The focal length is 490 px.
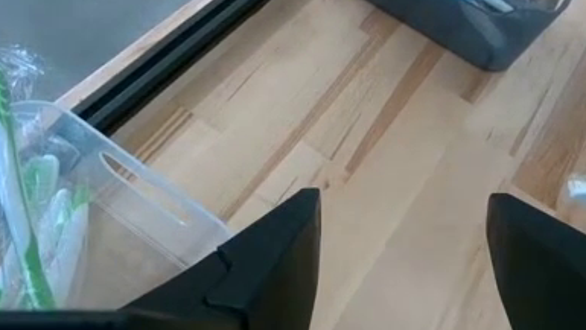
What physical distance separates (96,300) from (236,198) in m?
0.09

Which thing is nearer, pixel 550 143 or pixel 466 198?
pixel 466 198

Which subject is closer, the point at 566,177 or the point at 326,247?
the point at 326,247

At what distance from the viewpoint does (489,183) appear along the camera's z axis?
0.34 m

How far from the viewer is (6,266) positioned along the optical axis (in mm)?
249

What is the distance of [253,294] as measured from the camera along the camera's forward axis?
0.216 ft

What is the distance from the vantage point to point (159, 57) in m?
0.35

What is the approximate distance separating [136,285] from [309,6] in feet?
0.81

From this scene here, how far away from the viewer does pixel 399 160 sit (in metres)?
0.34

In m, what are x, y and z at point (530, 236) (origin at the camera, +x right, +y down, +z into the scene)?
(0.040, 0.012, 0.080)

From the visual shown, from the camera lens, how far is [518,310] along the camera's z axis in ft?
0.29

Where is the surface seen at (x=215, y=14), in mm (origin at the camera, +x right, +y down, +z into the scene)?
(-57, -113, 373)

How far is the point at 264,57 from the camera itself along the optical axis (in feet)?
1.22

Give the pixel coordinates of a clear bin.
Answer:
[26,209]

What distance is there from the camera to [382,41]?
392mm

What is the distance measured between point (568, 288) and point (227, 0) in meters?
0.35

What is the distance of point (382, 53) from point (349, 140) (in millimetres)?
88

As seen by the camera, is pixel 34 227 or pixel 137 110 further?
pixel 137 110
